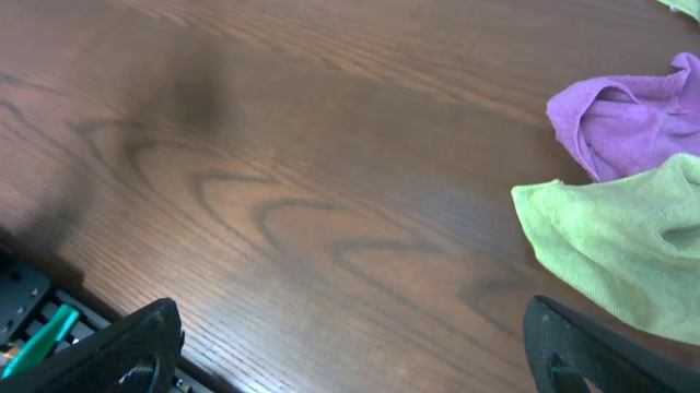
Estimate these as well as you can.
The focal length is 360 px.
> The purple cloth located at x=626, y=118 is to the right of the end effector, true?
yes
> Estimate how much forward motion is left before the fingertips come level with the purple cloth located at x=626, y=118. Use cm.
27.5 cm.
